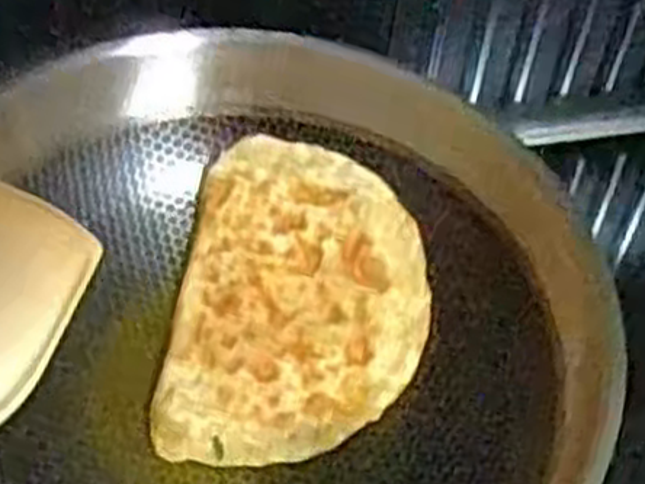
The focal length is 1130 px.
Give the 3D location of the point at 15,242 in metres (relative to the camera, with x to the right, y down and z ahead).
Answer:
(-0.097, 0.000, 0.353)

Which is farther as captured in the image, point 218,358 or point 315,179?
point 315,179

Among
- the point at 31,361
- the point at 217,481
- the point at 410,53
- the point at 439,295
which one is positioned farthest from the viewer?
the point at 410,53

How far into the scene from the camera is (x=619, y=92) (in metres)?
0.73

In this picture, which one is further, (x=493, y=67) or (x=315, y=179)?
(x=493, y=67)

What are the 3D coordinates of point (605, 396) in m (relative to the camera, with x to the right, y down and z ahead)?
(0.116, 0.063, 0.463)

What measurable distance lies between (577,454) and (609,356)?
4.3 cm

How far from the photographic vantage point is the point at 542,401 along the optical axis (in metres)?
0.52

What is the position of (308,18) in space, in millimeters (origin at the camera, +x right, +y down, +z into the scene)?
(-8, -121, 619)

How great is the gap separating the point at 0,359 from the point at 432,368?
0.26 meters

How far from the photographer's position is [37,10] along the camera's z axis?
583mm

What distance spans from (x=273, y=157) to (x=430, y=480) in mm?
193

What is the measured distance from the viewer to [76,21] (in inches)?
23.17

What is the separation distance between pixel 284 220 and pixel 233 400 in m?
0.11

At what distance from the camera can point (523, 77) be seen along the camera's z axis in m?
0.71

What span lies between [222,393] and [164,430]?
0.109 ft

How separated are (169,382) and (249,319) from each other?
0.182 ft

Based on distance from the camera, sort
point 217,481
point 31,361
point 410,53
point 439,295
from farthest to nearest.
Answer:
point 410,53
point 439,295
point 217,481
point 31,361

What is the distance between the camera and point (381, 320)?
56.6cm

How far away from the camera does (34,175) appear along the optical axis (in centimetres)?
54.7

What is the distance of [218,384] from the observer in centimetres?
53.4

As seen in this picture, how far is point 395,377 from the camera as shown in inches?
21.63
